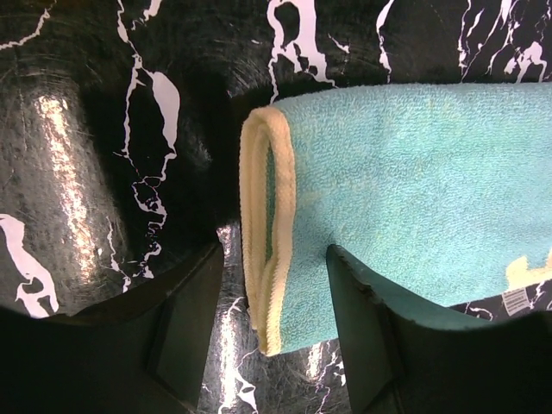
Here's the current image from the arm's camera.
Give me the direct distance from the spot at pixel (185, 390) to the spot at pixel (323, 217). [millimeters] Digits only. 77
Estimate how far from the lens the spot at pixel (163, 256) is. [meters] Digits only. 0.144
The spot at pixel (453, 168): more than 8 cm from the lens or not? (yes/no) Yes.
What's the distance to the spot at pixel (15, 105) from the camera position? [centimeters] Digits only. 10.5
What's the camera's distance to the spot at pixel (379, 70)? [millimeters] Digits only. 145
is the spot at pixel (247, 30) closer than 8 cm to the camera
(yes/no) No.
